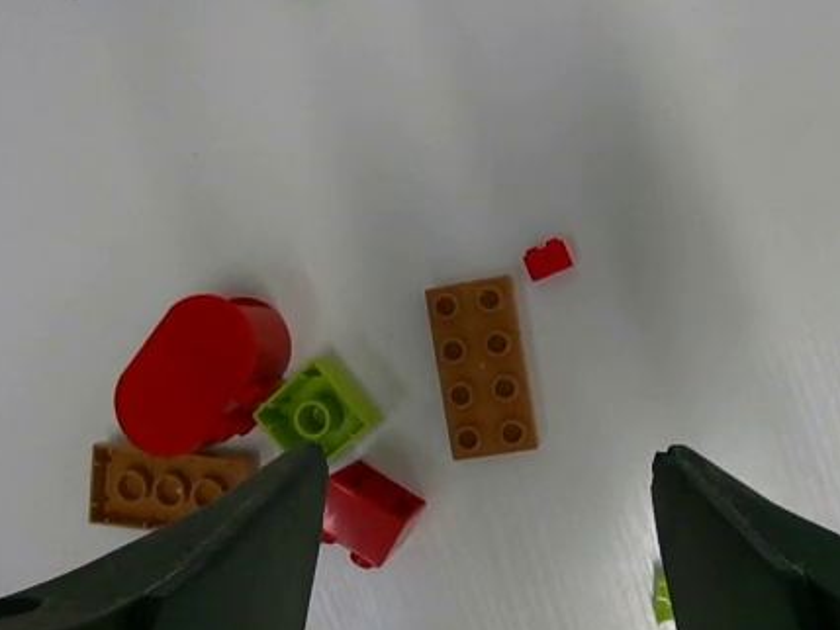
Mirror the photo across its vertical centre line. From the orange-brown brick located at x=476, y=331, which way is the large red lego located at x=216, y=355 now, right or left?
A. right
B. left
A
Leave the leftmost of the two items and take the other. Which one gets taken, the orange-brown brick located at x=476, y=331 or the large red lego located at x=216, y=355?
A. the large red lego
B. the orange-brown brick
B
